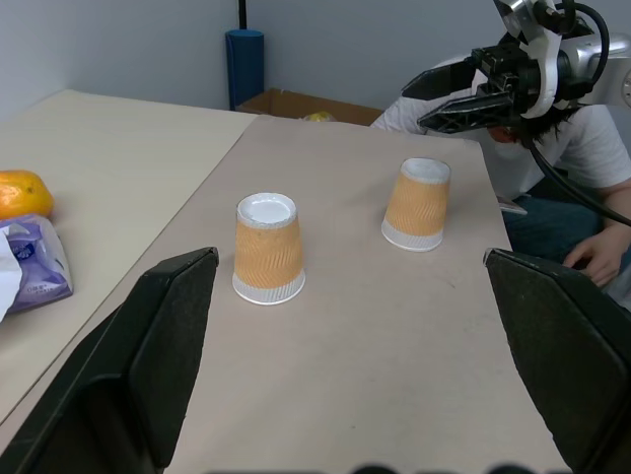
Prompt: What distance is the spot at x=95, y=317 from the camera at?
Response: 0.344 meters

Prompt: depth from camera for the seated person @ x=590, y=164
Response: 0.830 meters

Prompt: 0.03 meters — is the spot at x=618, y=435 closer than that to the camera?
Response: no

